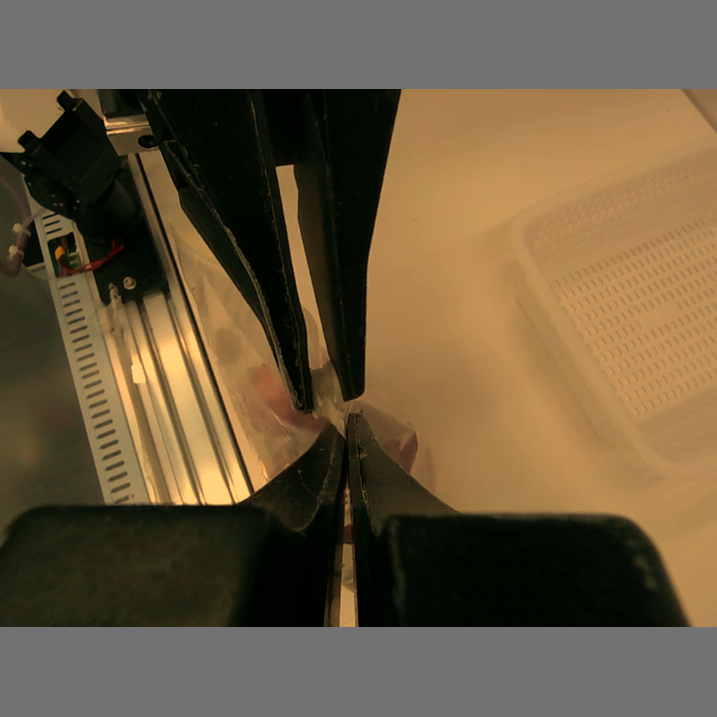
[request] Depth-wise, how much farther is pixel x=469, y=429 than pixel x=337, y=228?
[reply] 343 mm.
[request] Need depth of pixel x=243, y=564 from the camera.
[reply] 31 mm.
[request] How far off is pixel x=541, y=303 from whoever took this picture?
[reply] 377 mm.
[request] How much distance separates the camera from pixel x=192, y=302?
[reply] 474 mm.
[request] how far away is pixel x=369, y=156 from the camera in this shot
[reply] 94 mm.
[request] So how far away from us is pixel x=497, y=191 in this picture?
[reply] 530 mm.
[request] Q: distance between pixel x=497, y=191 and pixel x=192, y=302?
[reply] 382 mm.
